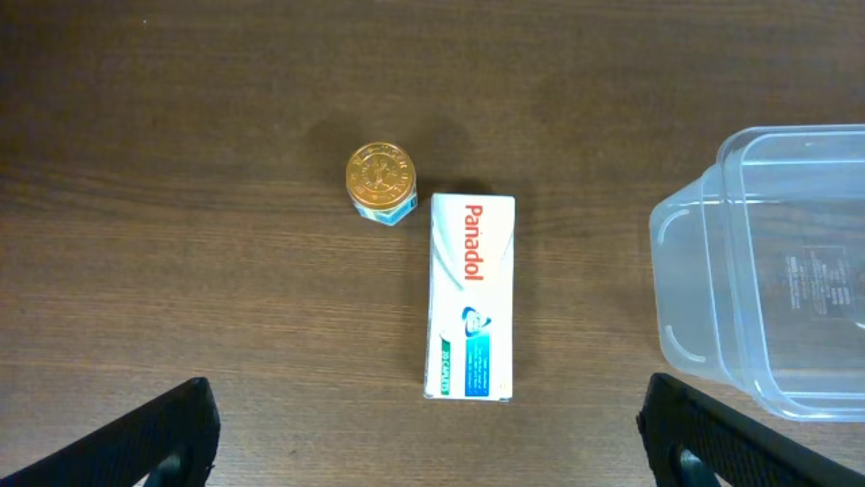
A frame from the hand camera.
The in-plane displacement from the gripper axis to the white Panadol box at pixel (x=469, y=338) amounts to 0.8 in right and 3.5 in down.
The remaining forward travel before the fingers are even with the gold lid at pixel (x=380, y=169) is 6.8 in.
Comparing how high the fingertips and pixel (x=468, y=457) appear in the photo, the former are higher.
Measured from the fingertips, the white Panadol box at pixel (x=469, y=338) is 6.3 in away.
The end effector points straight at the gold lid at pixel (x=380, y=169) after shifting 1.2 in left and 0.0 in up.
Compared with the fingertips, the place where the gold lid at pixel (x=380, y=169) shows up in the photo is higher.
